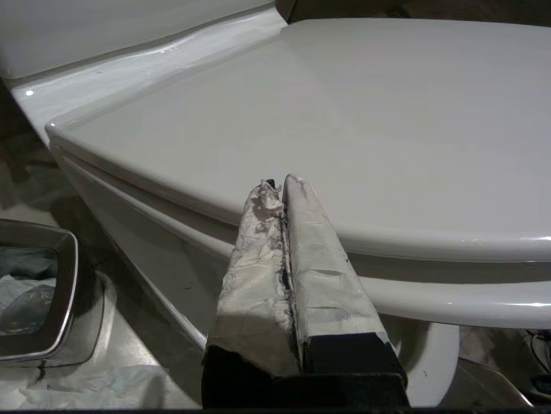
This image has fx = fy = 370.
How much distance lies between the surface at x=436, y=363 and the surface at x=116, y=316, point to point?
64.5 centimetres

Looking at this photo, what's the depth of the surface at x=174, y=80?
47.3 centimetres

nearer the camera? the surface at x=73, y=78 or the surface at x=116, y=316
The surface at x=73, y=78

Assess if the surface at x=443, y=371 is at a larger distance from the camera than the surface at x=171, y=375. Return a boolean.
False

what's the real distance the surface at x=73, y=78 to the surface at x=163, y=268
27.2 centimetres

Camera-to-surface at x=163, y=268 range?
44.2 centimetres

